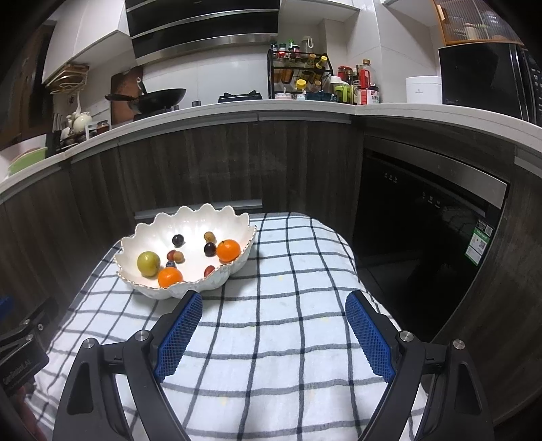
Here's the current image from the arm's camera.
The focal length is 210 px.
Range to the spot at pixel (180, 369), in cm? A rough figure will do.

20 cm

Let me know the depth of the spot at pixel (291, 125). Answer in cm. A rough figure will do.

68 cm

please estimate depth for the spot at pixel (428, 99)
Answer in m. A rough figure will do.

0.50 m

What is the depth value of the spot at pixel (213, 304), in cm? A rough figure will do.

31 cm

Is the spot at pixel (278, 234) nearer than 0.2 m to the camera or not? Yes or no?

No

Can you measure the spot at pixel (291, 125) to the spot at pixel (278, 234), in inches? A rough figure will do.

17 in

